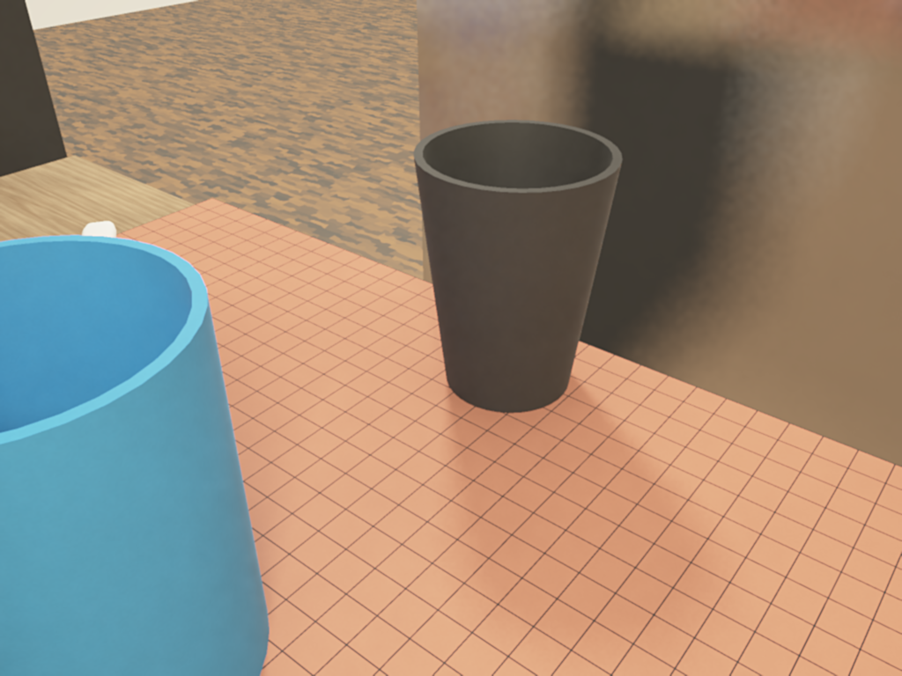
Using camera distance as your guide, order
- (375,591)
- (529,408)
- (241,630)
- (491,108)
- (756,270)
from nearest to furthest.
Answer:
(241,630), (375,591), (529,408), (756,270), (491,108)

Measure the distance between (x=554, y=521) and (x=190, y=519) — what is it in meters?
0.124

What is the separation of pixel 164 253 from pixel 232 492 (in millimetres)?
56

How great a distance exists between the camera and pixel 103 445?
0.138 meters

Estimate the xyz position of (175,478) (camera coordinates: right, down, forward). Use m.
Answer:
(-0.053, 0.027, 0.155)

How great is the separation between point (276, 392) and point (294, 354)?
1.02 inches

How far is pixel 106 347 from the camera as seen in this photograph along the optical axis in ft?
0.668

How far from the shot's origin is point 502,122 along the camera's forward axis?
0.294m

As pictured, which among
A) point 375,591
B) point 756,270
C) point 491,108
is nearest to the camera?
point 375,591

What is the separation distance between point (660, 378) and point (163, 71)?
12.171 ft

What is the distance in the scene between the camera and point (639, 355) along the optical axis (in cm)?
75.0

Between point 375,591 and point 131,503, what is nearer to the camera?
point 131,503

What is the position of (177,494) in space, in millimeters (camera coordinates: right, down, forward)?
(-53, 30, 156)

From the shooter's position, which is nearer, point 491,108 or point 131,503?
point 131,503

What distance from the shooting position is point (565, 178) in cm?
29.6

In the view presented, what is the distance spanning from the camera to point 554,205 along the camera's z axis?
0.243 meters

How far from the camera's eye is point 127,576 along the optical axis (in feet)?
0.501

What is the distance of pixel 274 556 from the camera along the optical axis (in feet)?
0.785

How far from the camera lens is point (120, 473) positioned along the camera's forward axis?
0.468 feet

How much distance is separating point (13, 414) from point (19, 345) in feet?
0.064

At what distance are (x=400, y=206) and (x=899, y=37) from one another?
6.131 feet

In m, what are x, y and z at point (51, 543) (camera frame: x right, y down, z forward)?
(-0.069, 0.035, 0.140)
